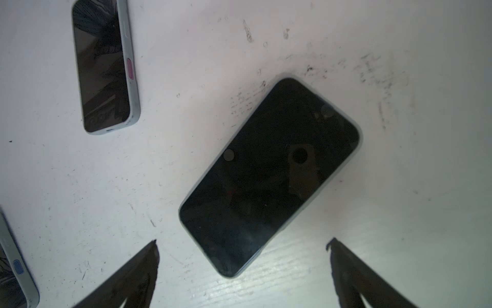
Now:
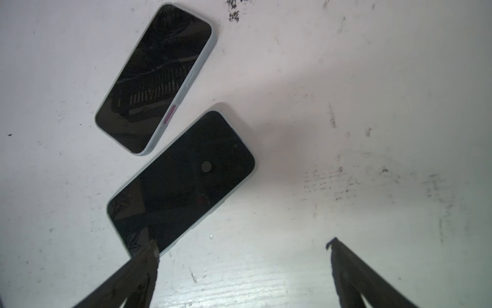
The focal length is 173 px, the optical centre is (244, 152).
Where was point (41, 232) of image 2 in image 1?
[43, 212]
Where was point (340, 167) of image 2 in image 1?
[263, 81]
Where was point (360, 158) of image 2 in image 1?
[282, 64]
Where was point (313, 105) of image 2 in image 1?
[227, 26]
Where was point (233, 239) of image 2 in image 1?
[177, 182]
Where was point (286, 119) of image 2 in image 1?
[205, 51]
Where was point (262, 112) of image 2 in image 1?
[183, 52]
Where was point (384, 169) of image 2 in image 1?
[309, 67]
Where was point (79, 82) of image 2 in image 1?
[44, 81]
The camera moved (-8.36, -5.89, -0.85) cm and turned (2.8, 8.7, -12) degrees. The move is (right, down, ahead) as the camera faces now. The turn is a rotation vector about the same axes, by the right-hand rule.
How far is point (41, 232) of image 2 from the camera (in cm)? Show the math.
Match in image 1: (43, 212)
Lens distortion: small, but non-square pixels can throw off triangulation
Depth ≈ 19.1 cm
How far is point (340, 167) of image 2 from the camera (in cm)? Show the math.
Match in image 1: (263, 81)
Lens distortion: small, but non-square pixels can throw off triangulation
Depth ≈ 15.8 cm
